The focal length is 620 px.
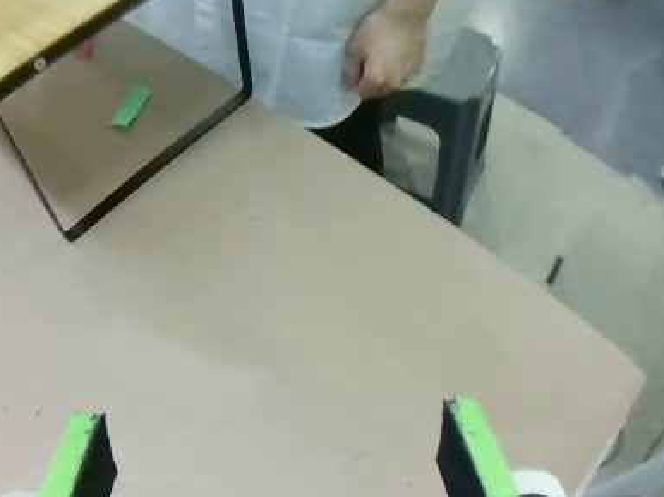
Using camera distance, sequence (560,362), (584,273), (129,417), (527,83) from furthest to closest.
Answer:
(527,83)
(584,273)
(560,362)
(129,417)

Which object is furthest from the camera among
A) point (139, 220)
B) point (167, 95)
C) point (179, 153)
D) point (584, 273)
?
point (584, 273)

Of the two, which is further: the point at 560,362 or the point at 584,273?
the point at 584,273

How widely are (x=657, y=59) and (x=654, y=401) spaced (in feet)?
4.255

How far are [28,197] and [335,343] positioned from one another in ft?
0.920

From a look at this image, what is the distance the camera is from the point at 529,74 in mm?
1842

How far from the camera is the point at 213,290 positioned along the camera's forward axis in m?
0.430

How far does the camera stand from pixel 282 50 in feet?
2.379

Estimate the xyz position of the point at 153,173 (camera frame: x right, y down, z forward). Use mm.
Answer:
(-144, -61, 483)

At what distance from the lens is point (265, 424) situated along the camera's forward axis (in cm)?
38.1

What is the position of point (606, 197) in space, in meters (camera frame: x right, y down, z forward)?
(0.733, -0.131, 1.533)

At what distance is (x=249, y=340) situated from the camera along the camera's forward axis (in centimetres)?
41.1

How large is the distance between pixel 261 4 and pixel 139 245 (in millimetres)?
378

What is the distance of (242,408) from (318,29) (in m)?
0.473

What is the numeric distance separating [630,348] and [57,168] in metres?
1.264

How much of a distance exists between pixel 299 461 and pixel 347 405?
48mm

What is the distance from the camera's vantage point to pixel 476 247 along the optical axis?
0.456 meters

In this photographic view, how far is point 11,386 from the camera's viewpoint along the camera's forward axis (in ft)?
1.251

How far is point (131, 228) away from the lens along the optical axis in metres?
0.455

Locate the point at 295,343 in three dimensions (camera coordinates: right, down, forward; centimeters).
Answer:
(-2.4, 6.4, 41.1)

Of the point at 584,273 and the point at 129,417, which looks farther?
the point at 584,273

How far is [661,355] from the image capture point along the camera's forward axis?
1.288 metres

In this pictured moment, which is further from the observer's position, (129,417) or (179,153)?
(179,153)
